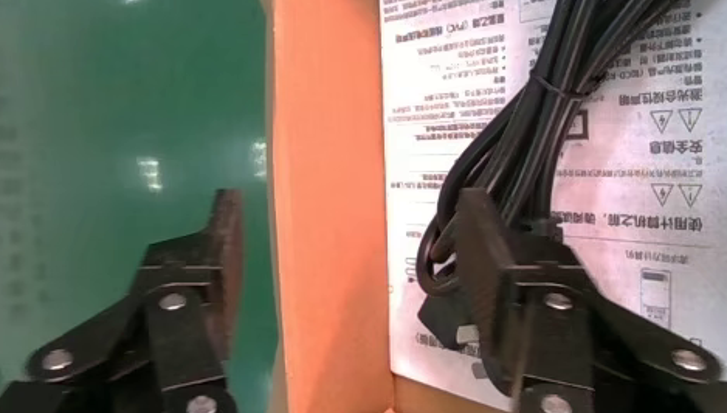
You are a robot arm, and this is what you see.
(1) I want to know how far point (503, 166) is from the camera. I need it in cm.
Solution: 22.8 cm
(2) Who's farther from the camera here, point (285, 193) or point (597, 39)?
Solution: Point (285, 193)
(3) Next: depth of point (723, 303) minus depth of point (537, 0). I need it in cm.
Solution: -4.0 cm
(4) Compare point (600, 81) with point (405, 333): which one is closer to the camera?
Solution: Point (600, 81)
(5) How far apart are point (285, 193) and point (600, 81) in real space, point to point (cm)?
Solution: 13.9 cm
